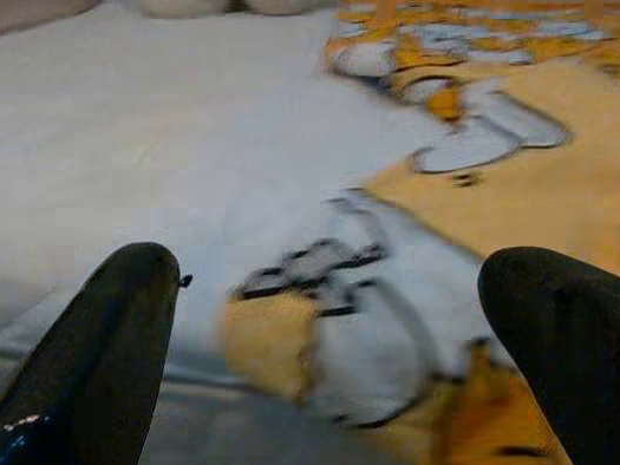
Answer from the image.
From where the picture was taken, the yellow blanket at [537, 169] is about 43 centimetres away.
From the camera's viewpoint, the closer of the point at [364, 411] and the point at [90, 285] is the point at [90, 285].
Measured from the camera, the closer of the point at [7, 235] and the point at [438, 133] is the point at [7, 235].
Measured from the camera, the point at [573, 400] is 8 centimetres away.
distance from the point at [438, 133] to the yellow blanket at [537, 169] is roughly 12 centimetres
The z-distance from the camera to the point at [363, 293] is 34 centimetres.
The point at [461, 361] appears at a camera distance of 32 centimetres.
